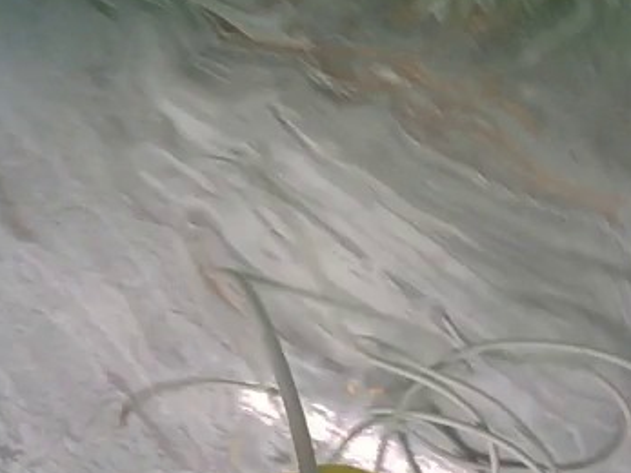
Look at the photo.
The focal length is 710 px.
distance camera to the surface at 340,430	21.2 cm.
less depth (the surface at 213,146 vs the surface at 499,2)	The surface at 499,2.
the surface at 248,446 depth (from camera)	22.8 cm.
